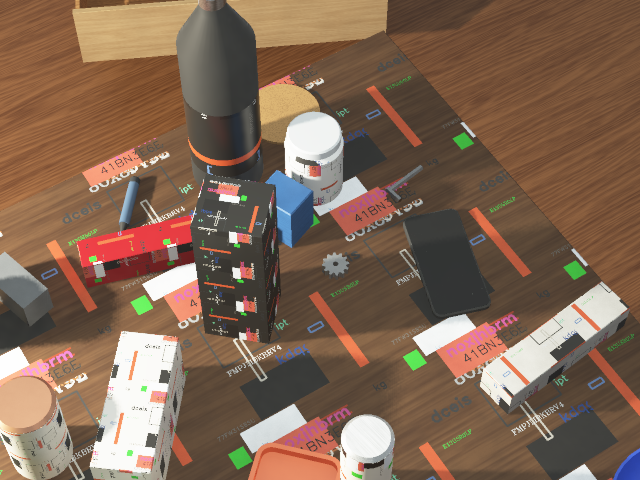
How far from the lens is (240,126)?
1578 millimetres

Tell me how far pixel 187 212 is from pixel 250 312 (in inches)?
8.25

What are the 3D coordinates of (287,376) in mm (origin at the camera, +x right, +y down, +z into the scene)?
(-37, 153, 1542)

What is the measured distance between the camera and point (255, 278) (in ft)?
4.766

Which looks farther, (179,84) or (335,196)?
(179,84)

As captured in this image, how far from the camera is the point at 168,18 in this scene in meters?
2.722

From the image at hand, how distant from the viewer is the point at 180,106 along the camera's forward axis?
9.709ft

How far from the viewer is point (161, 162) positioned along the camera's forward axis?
1711 mm

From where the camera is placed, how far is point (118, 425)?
4.605 ft

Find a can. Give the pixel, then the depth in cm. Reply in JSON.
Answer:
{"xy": [34, 428], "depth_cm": 137.4}

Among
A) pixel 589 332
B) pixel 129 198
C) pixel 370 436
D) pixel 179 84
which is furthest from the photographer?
pixel 179 84

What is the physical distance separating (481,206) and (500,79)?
1.378 meters

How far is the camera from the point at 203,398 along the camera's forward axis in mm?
1526

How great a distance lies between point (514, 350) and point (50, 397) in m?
0.504

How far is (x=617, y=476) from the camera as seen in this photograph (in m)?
1.432

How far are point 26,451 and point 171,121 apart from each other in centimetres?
160.0

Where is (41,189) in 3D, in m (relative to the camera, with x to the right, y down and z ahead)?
(-0.576, -0.104, 2.836)

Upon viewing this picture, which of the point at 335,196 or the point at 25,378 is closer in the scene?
the point at 25,378
